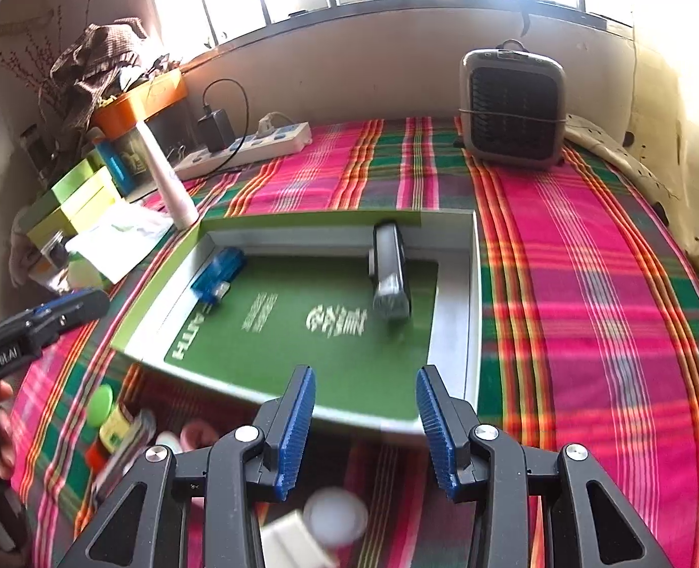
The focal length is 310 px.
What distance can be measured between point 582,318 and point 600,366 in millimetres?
36

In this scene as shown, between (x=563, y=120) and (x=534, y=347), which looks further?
(x=563, y=120)

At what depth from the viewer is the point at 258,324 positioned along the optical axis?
211 millimetres

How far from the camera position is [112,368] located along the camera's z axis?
0.213 meters

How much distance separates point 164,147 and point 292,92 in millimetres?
314

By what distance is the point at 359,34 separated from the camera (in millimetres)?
406

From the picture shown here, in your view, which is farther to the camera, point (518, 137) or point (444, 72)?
point (444, 72)

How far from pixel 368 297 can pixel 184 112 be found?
694 mm

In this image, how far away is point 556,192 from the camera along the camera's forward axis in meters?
0.258

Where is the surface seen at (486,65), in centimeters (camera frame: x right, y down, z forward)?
(13.5, -22.3, 23.5)

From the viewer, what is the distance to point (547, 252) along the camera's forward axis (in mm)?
205

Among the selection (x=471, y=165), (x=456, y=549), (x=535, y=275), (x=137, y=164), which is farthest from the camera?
(x=137, y=164)

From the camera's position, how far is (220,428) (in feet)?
0.533

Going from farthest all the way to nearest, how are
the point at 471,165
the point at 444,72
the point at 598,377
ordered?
the point at 444,72 > the point at 471,165 > the point at 598,377

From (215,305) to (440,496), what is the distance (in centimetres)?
20.7

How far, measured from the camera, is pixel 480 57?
0.772 feet

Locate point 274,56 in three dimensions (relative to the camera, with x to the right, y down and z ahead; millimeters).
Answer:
(-149, -439, 473)

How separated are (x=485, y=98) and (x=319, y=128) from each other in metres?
0.313

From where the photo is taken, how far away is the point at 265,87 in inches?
20.63

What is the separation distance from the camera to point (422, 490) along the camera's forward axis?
0.397ft

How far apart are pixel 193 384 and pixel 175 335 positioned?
0.085 metres

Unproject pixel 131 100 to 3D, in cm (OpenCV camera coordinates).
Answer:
(-43.3, -36.4, 42.1)

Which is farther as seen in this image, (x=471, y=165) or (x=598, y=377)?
(x=471, y=165)
